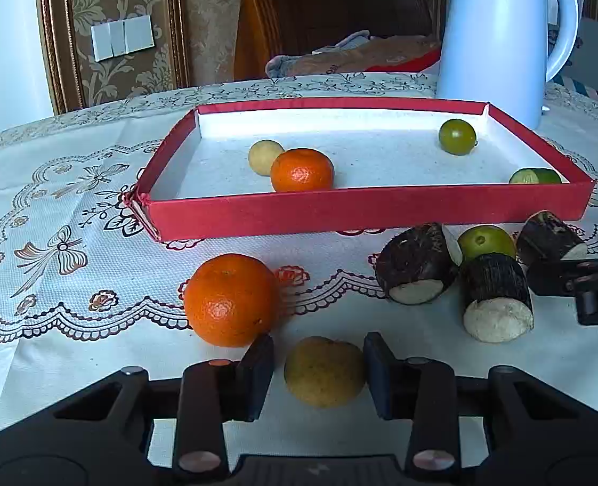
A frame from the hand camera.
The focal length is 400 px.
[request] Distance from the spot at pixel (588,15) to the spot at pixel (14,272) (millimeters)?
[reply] approx 3947 mm
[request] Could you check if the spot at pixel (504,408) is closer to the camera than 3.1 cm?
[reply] no
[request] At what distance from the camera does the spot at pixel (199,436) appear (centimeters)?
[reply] The depth is 6.8 cm.
